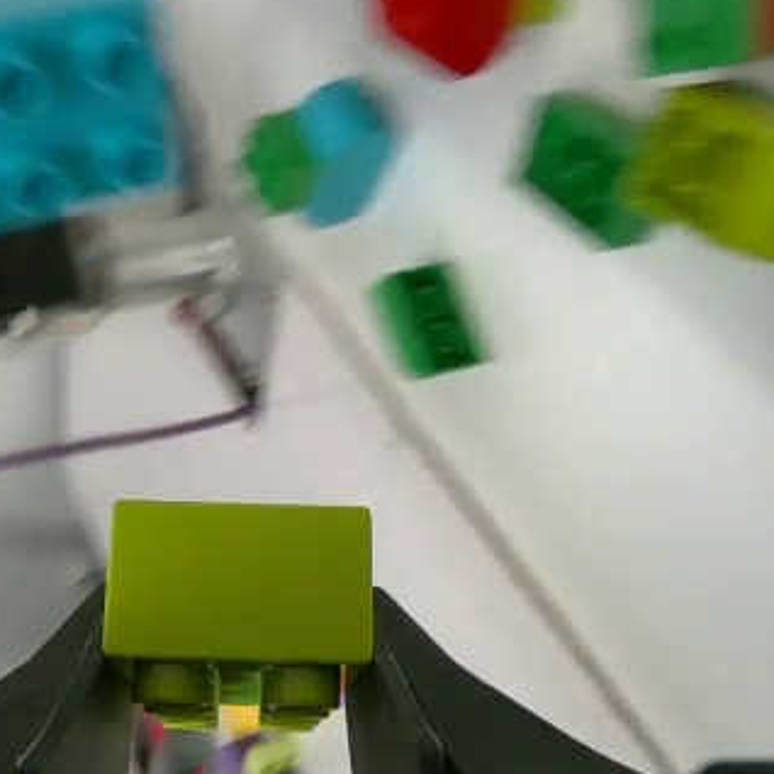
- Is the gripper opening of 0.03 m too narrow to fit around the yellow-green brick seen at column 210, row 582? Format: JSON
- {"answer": false}
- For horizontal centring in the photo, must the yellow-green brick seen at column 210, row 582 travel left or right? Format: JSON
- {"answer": "right"}
